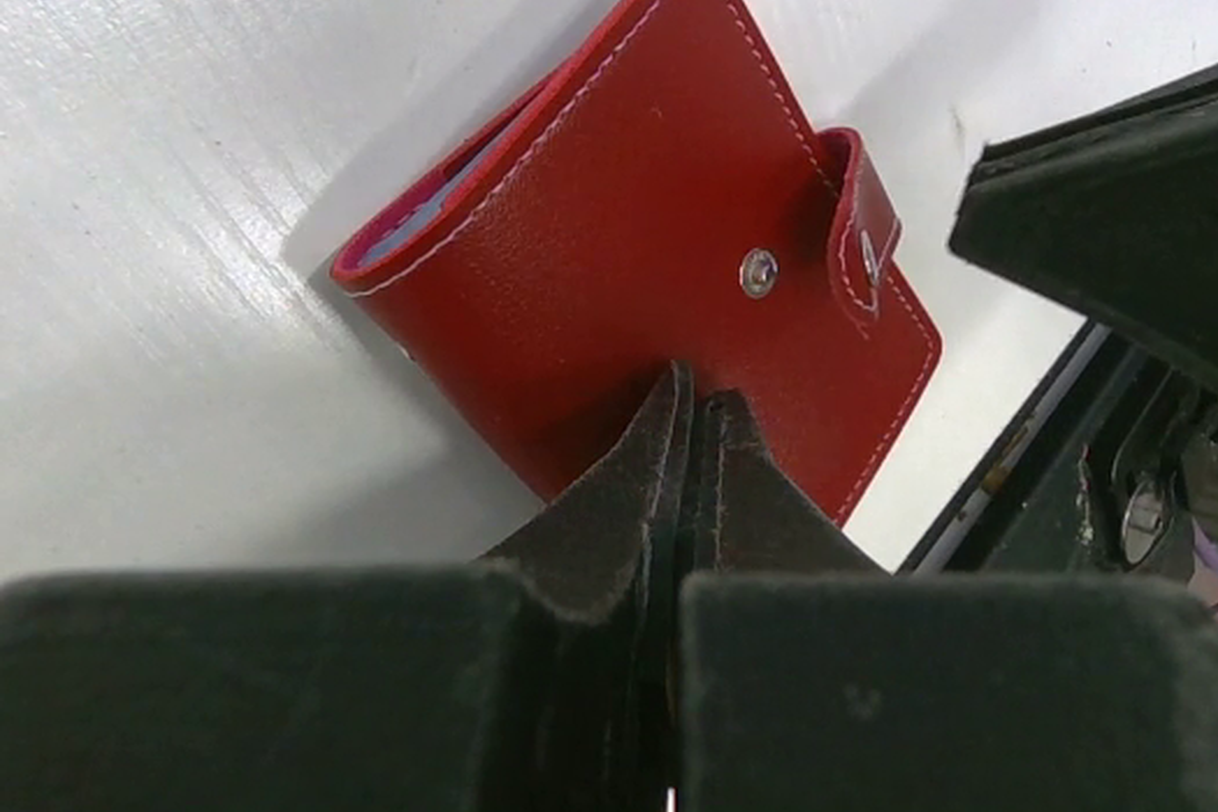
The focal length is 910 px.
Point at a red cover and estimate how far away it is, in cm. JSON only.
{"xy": [585, 249], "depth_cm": 13.1}
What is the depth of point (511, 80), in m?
0.134
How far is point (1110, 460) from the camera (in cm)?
29.0
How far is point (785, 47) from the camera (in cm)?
17.2
